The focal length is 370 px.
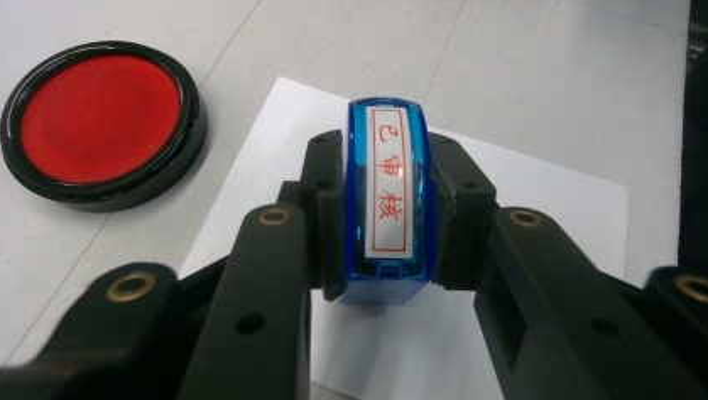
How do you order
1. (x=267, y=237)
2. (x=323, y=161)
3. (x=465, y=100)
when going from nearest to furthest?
(x=267, y=237) < (x=323, y=161) < (x=465, y=100)

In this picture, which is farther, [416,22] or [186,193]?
[416,22]

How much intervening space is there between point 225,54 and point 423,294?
131 mm

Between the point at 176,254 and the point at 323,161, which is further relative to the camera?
the point at 176,254

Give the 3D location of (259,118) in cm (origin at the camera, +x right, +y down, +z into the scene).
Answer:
(-3.9, -3.3, 15.0)

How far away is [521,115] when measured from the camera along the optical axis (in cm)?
15.6

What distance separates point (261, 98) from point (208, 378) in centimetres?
12.8

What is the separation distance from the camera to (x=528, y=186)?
14.3 cm

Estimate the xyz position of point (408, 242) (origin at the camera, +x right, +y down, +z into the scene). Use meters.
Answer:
(0.014, 0.011, 0.095)

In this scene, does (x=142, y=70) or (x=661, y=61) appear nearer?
(x=142, y=70)

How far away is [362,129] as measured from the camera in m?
0.101

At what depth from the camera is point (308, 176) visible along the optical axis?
91mm

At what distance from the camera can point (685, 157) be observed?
15.8 centimetres

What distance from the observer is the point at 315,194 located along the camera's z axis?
85 millimetres

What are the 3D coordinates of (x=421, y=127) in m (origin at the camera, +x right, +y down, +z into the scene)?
(0.019, -0.020, 0.103)

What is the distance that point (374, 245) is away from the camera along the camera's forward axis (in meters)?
0.095

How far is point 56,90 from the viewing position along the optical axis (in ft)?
0.452

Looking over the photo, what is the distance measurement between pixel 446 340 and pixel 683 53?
0.180 metres

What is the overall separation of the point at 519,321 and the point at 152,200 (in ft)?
0.416

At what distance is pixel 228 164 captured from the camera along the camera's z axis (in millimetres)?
142

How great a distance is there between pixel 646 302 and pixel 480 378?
66mm

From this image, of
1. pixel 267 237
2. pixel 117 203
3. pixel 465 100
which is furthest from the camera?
pixel 465 100
